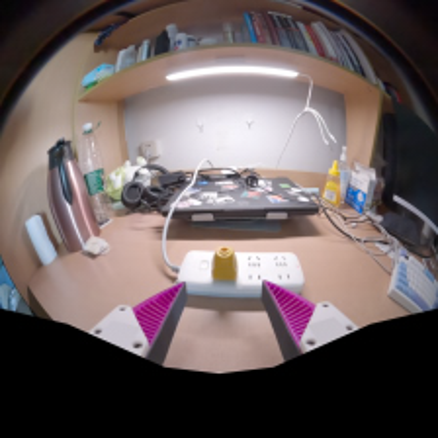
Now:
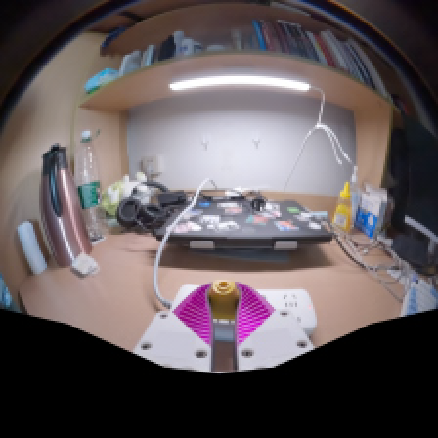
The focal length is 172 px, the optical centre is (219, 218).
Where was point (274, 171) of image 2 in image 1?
[267, 150]
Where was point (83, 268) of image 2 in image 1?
[94, 249]
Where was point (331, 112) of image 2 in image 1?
[321, 95]
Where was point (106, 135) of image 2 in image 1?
[105, 125]
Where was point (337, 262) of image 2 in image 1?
[325, 233]
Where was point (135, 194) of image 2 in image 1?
[138, 177]
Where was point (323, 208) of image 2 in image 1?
[314, 184]
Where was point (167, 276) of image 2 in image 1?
[173, 247]
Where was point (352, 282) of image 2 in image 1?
[340, 250]
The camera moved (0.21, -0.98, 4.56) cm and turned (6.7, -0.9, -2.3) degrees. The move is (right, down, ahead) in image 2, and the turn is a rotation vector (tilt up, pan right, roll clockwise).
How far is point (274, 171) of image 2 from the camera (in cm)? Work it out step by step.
Match in image 1: (267, 150)
Lens distortion: too large to triangulate
Depth by eye ≈ 69.3 cm
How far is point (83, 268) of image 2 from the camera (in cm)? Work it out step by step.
Match in image 1: (94, 249)
Lens distortion: too large to triangulate
Depth by eye ≈ 25.2 cm
